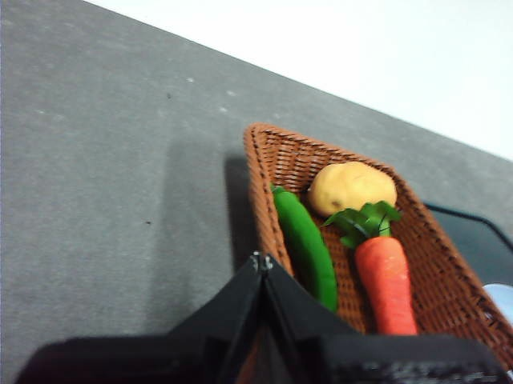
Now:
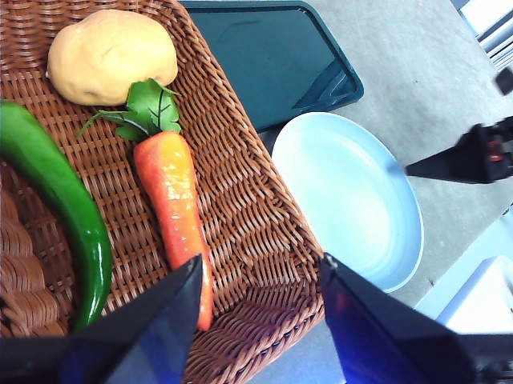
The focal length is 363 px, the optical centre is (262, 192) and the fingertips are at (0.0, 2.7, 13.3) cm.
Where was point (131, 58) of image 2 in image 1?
[371, 185]
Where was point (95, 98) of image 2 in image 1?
[337, 208]
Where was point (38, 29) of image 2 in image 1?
[306, 169]
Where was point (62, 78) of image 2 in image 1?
[321, 189]
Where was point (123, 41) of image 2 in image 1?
[368, 174]
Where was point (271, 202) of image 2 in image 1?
[485, 322]
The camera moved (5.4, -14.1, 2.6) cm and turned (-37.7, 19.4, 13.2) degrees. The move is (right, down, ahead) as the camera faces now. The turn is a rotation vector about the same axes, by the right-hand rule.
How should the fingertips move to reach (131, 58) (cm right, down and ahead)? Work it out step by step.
Same point in image 1: (371, 185)
Lens distortion: small
Without the rotation = (371, 185) rotated by (37.7, -19.4, -13.2) degrees = (215, -111)
Shift in y = -111 − 58 = -169 px
Pixels from centre = -111 − 192 = -303 px
Depth = (focal length × move down − pixels from centre × move ahead) / shift = (363 × (-14.1) − (-303) × 2.6) / (-169) = (-5118.3 − (-787.8)) / (-169) = -4330.5 / (-169) = 25.6 cm
Right of the camera = (x − centre x) × depth / focal length = (131 − 262) × 25.6 / 363 = -9.2 cm
Down from the camera = (y − centre y) × depth / focal length = (58 − 192) × 25.6 / 363 = -9.5 cm
From the fingertips = (right, down, depth) − fingertips = (-9.2, -9.5, 25.6) − (0.0, 2.7, 13.3) = (-9.2, -12.2, 12.3) cm
Between the fingers? no
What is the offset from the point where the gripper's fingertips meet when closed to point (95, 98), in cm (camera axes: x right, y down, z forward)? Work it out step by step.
Same point in image 1: (337, 208)
Lens distortion: small
Without the rotation = (337, 208) rotated by (37.7, -19.4, -13.2) degrees = (181, -70)
Shift in y = -70 − 98 = -168 px
Pixels from centre = -70 − 192 = -262 px
Depth = (focal length × move down − pixels from centre × move ahead) / shift = (363 × (-14.1) − (-262) × 2.6) / (-168) = (-5118.3 − (-681.2)) / (-168) = -4437.1 / (-168) = 26.4 cm
Right of the camera = (x − centre x) × depth / focal length = (95 − 262) × 26.4 / 363 = -12.1 cm
Down from the camera = (y − centre y) × depth / focal length = (98 − 192) × 26.4 / 363 = -6.8 cm
From the fingertips = (right, down, depth) − fingertips = (-12.1, -6.8, 26.4) − (0.0, 2.7, 13.3) = (-12.1, -9.5, 13.1) cm
Between the fingers? no
